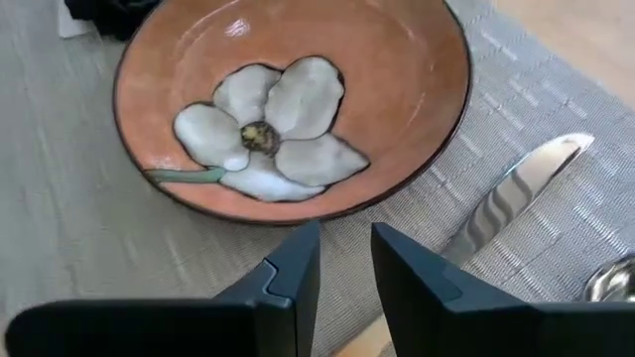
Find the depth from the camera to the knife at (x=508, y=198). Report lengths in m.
0.174 m

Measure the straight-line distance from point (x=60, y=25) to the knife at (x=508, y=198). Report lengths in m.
0.354 m

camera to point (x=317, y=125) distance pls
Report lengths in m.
0.193 m

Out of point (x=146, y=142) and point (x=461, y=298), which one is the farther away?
Point (x=146, y=142)

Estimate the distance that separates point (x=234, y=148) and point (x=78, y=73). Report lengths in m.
0.149 m

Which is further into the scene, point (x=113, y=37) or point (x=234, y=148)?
Point (x=113, y=37)

